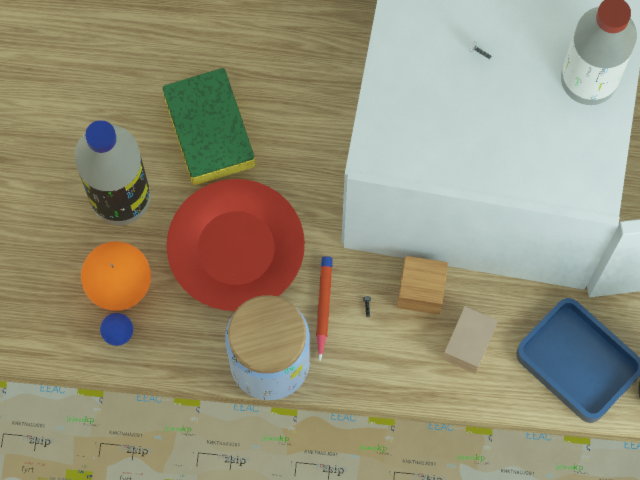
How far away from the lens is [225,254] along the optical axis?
195.7cm

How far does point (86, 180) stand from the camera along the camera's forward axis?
1.85 metres

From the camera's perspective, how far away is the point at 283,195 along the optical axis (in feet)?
6.50

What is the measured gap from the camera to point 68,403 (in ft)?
9.26

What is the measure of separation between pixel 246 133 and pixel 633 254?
1.465ft

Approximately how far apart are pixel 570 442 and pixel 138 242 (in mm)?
1071

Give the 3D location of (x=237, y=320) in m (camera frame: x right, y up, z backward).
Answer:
(-0.083, -0.081, -1.807)

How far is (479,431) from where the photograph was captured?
2810mm

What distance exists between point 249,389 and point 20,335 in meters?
0.26

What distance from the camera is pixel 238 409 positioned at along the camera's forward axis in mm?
2819

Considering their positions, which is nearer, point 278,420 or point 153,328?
point 153,328

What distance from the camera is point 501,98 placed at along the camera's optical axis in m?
1.77

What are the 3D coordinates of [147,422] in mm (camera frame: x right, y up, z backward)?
(-269, -284, -2813)

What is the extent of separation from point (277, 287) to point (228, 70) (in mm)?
264

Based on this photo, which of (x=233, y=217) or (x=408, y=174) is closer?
(x=408, y=174)

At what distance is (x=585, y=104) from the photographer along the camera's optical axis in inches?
69.67

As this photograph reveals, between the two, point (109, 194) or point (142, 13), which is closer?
point (109, 194)

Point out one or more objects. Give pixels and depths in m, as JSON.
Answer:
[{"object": "block", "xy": [470, 340], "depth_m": 1.901}, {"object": "plate", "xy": [235, 243], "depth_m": 1.961}]
